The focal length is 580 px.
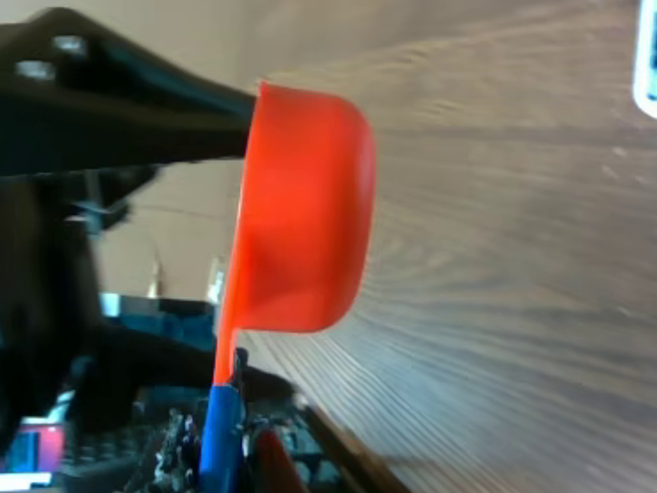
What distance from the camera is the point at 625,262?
312 millimetres

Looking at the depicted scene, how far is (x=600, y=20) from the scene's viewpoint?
335 mm

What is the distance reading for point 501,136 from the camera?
39.6 centimetres

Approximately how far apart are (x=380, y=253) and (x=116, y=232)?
0.517m

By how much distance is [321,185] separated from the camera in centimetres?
12.0

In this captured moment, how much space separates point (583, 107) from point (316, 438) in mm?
354

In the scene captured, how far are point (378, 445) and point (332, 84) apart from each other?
1.208 ft

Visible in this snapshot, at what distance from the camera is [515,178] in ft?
1.253

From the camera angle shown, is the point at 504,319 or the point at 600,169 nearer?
the point at 600,169

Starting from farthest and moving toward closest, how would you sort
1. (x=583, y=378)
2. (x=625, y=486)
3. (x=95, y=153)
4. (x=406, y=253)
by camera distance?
(x=406, y=253)
(x=583, y=378)
(x=625, y=486)
(x=95, y=153)

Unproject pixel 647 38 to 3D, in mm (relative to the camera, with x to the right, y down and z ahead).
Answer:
(144, -96, 290)

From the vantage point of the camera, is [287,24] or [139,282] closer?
[287,24]

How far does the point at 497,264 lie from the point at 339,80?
0.304 meters

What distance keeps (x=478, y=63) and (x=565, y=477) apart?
26.8 centimetres

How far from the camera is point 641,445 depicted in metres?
0.296

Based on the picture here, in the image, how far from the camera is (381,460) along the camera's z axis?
486 mm

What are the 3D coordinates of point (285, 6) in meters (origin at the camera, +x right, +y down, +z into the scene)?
(-0.059, -0.324, 0.777)

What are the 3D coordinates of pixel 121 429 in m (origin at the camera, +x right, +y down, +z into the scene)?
(-0.066, 0.059, 0.177)

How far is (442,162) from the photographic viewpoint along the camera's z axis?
0.447 metres

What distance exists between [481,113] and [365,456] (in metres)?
0.294

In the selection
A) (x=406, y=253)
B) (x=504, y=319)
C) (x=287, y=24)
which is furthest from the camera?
(x=287, y=24)

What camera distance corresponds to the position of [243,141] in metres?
0.130
